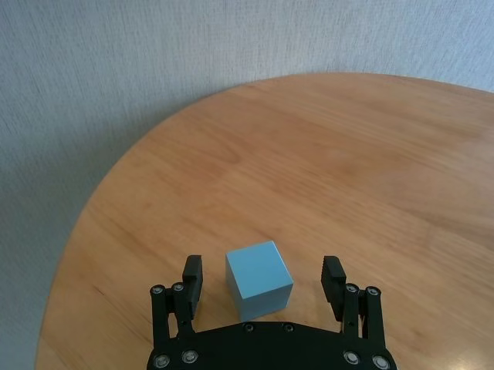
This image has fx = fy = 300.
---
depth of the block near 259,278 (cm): 16
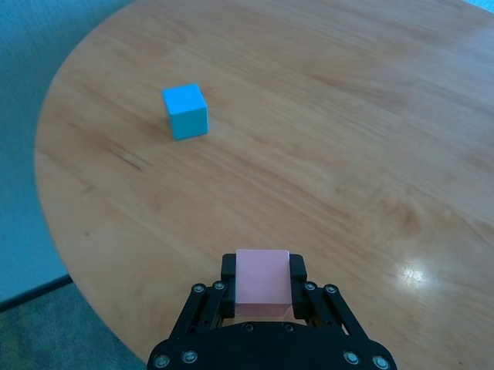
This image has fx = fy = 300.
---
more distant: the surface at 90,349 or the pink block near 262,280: surface at 90,349
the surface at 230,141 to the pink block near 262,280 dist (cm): 14
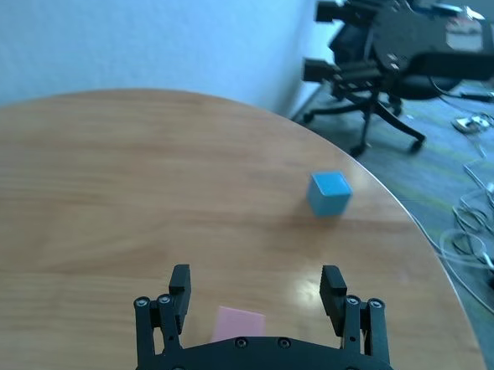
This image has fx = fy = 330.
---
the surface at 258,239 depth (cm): 29
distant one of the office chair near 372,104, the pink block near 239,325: office chair
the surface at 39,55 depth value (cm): 46
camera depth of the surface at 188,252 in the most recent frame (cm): 28
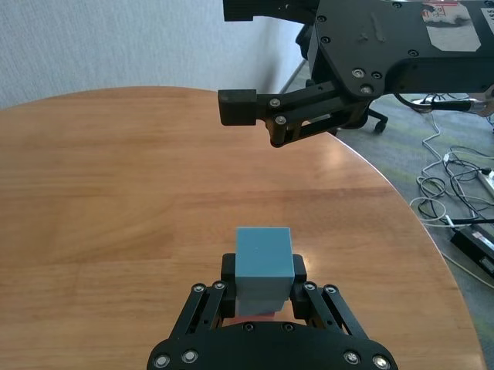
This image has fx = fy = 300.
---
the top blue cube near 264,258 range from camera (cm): 15
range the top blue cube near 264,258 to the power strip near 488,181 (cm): 178
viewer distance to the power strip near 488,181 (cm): 148
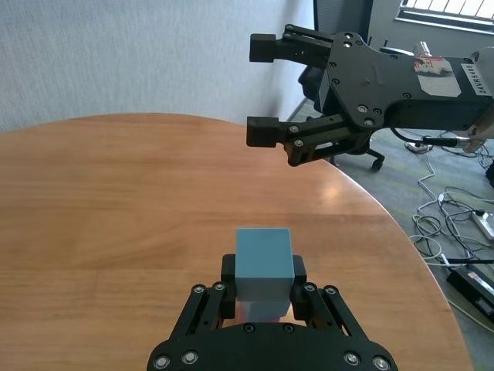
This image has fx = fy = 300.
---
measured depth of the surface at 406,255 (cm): 31
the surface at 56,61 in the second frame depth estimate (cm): 44
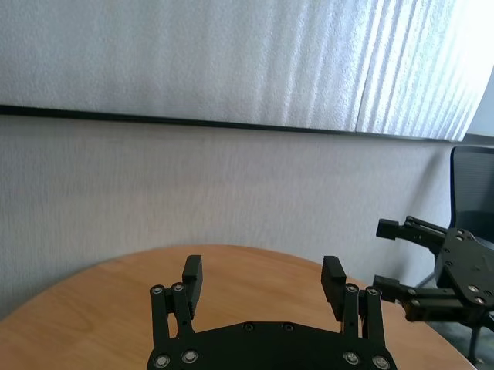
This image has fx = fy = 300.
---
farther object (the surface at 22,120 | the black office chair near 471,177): black office chair near 471,177
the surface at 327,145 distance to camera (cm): 85
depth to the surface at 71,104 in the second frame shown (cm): 27
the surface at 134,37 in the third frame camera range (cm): 60
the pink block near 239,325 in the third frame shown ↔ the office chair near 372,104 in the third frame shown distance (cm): 172
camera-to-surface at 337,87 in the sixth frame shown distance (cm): 77
